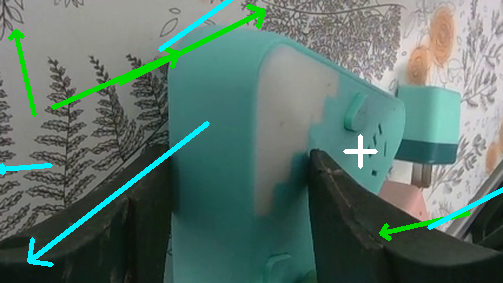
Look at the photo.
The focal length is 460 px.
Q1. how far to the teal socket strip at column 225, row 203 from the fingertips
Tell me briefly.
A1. The teal socket strip at column 225, row 203 sits 2.2 centimetres from the gripper's fingertips.

